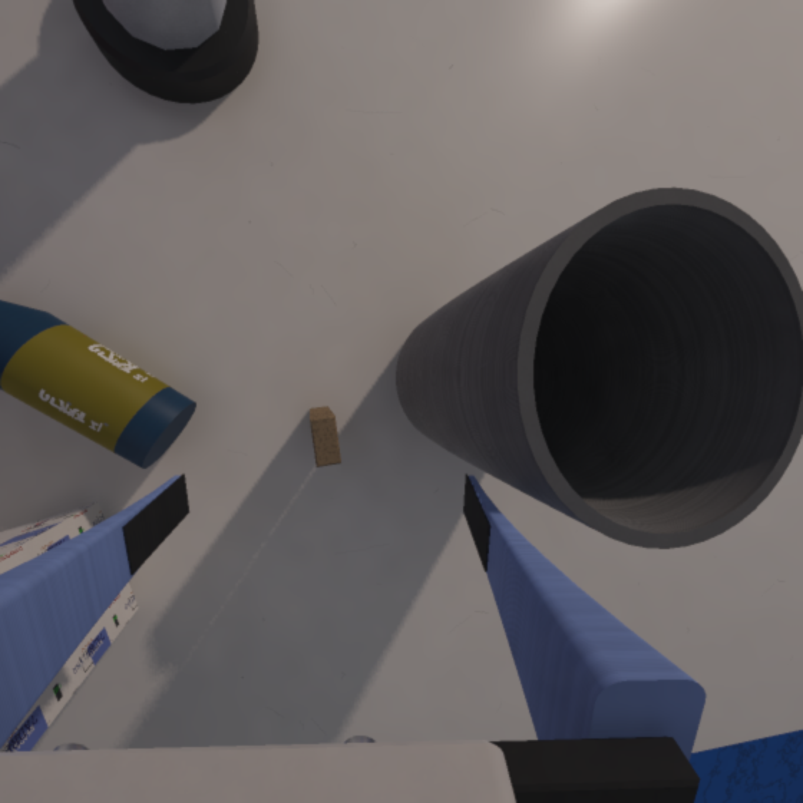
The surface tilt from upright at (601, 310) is 1°.
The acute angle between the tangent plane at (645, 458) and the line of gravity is 0°.
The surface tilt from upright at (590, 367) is 1°.
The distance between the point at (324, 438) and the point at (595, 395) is 145 mm.
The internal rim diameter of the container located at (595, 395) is 94 mm.
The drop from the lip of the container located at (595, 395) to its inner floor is 161 mm.
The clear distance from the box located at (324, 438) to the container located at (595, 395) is 44 mm.
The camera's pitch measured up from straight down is 13°.
